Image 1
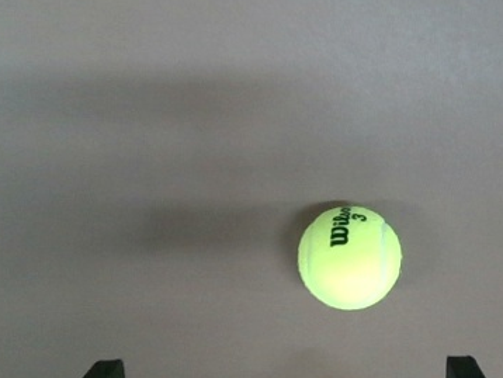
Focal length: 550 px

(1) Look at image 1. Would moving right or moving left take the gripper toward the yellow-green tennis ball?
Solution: Right
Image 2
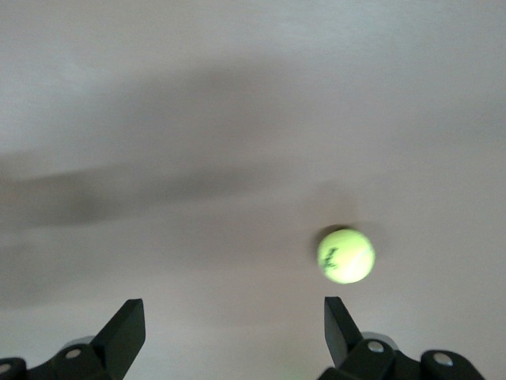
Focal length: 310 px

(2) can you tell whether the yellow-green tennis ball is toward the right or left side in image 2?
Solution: Right
